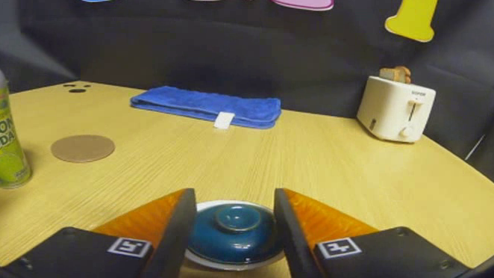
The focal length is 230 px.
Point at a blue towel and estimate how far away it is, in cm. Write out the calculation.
Position in the image: (197, 104)
Edges: (131, 98), (279, 114)
Span in the image = sqrt((279 - 131)^2 + (114 - 98)^2) = 149 px
Actual span: about 34.2 cm
Distance from the camera = focal length * actual span / span in the image = 230 * 34.2 / 149 = 52.8 cm
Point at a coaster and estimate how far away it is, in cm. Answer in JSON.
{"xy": [84, 148], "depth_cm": 25.7}
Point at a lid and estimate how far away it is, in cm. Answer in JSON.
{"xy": [233, 239], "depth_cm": 11.2}
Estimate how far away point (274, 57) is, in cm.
53.5
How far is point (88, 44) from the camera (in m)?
0.55
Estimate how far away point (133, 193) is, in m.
0.20
